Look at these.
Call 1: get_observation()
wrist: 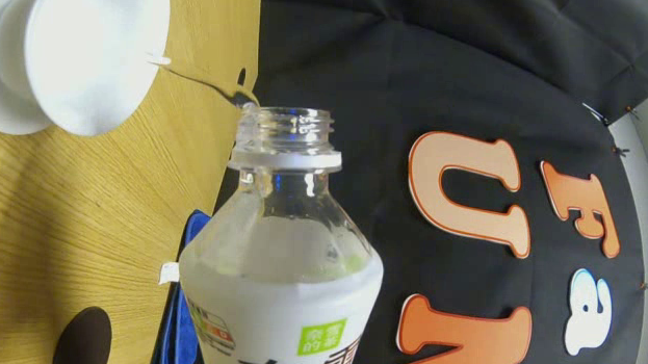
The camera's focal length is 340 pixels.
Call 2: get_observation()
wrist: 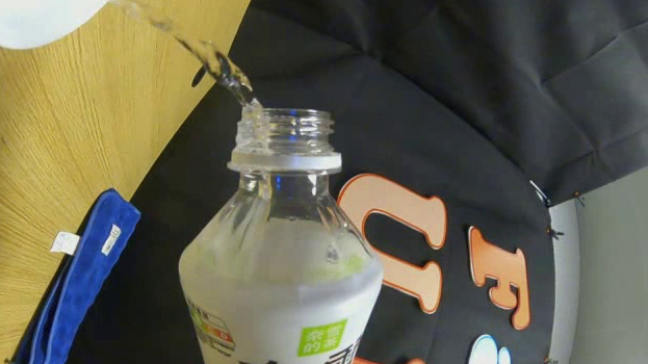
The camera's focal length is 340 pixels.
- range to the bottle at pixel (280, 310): 6.4 cm
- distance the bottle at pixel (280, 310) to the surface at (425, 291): 65.0 cm
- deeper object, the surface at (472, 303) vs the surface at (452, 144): The surface at (452, 144)
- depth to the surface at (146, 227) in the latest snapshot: 49.2 cm
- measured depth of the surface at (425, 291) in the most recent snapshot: 63.3 cm
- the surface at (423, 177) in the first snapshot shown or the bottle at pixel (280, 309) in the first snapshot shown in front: The bottle at pixel (280, 309) in the first snapshot shown
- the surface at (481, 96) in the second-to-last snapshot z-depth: 76.5 cm
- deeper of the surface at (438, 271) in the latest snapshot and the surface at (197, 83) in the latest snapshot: The surface at (438, 271) in the latest snapshot
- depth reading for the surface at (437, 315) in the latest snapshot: 61.8 cm
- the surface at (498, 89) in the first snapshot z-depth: 79.5 cm
